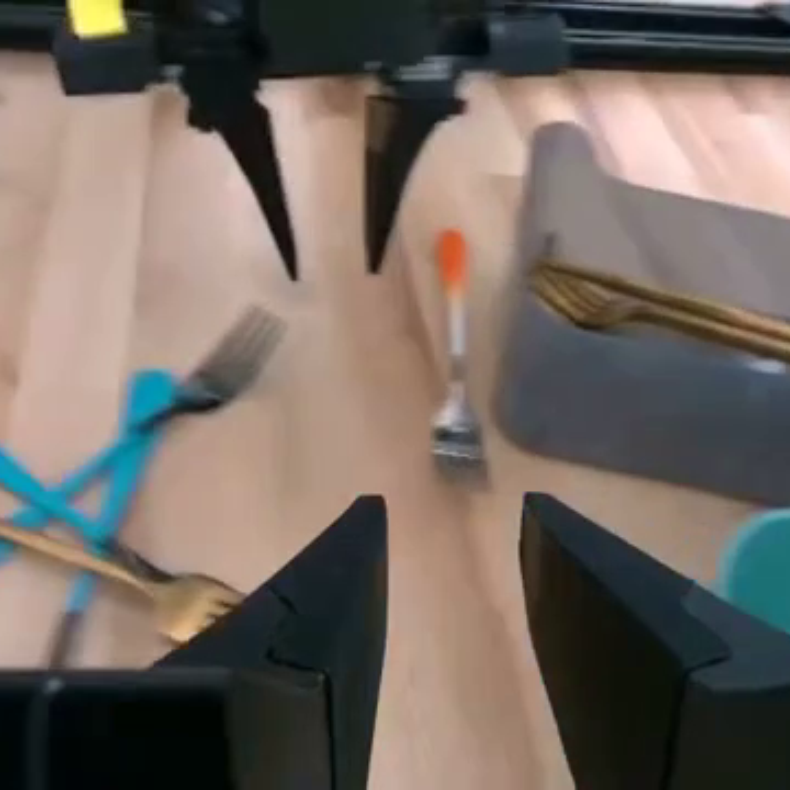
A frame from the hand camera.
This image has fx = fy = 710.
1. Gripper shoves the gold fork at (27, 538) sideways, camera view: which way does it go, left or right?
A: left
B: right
A
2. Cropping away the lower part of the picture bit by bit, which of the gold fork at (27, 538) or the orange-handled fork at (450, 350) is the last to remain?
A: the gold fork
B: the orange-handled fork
B
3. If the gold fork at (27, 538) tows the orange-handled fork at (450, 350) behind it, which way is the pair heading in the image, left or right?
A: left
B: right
A
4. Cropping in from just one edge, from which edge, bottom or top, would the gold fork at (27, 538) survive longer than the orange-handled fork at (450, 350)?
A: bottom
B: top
B
